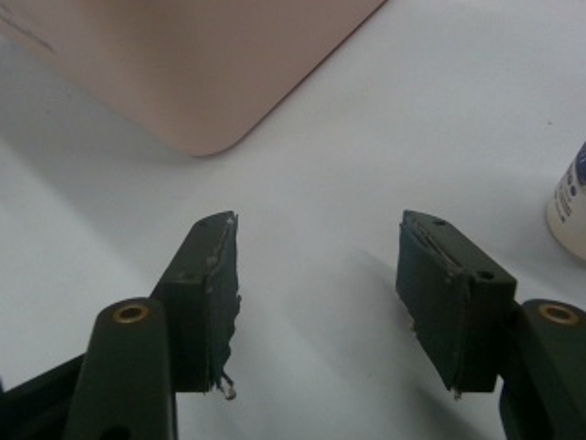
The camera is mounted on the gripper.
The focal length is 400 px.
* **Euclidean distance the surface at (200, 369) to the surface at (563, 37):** 18.0 centimeters
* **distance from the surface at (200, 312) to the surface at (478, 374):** 5.2 centimeters
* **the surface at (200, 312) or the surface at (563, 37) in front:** The surface at (200, 312)
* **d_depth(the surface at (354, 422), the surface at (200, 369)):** 3.4 centimeters
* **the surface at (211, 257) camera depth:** 7.7 centimeters
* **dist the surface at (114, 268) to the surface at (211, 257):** 8.2 centimeters
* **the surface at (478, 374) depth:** 7.3 centimeters
